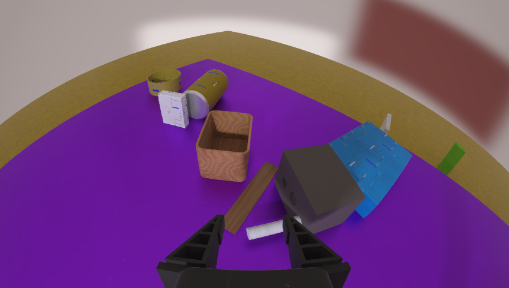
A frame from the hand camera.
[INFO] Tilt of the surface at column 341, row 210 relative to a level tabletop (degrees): 90
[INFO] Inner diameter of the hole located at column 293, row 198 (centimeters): 2
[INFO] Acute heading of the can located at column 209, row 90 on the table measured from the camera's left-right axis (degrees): 77
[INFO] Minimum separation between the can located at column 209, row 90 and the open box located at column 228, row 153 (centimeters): 5
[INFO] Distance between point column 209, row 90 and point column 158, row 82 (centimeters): 23
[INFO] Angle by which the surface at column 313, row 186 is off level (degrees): 0
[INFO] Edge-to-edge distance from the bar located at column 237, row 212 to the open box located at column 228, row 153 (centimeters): 1
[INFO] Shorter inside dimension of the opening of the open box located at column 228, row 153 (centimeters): 7
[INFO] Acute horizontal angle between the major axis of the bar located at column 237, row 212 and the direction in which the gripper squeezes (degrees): 61
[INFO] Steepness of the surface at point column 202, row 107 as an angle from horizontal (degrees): 89
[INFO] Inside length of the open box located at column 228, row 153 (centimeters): 9
